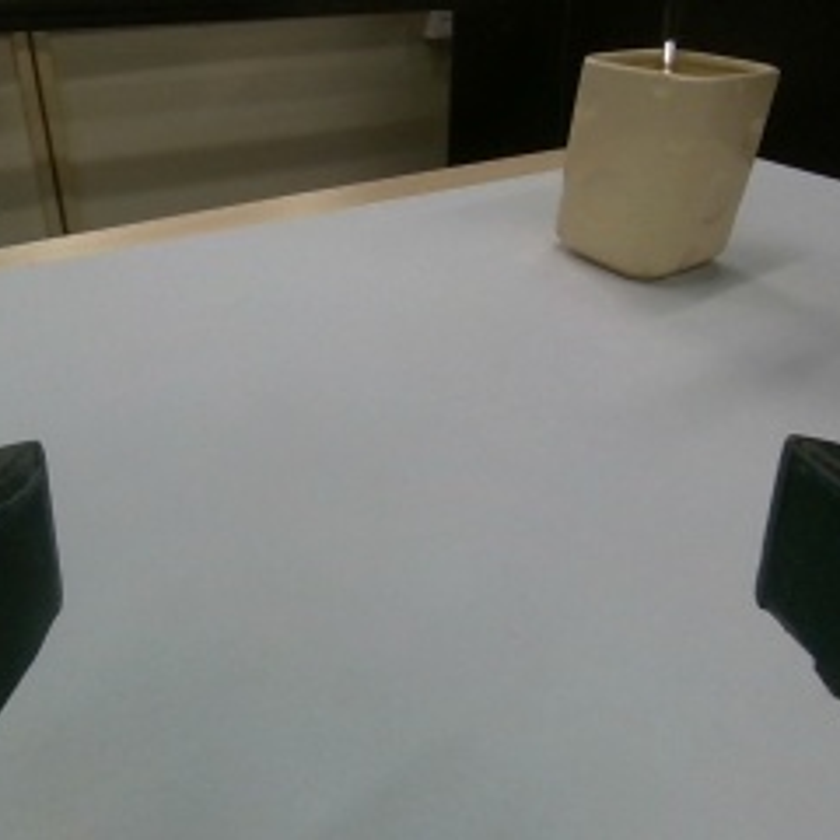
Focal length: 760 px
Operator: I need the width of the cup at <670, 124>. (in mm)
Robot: 98
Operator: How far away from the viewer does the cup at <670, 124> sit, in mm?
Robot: 380
